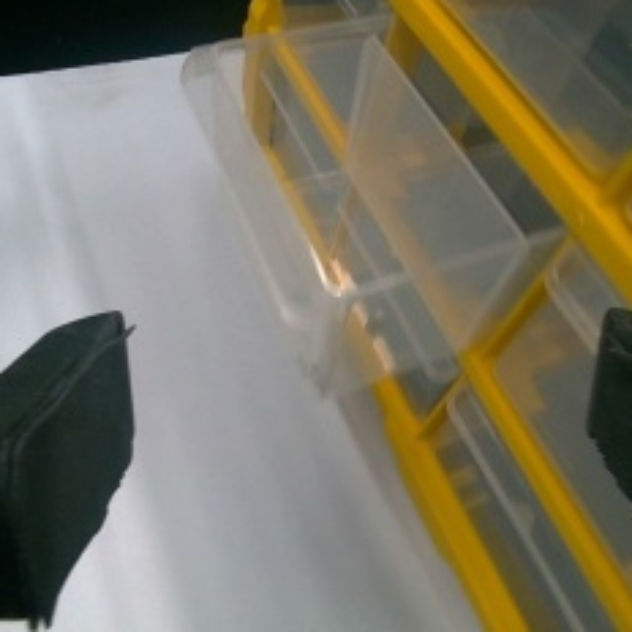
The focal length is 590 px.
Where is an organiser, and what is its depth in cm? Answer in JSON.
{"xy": [393, 249], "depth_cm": 28.5}
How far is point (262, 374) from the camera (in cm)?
36.3
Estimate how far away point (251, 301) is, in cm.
39.1
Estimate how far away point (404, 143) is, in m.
0.243
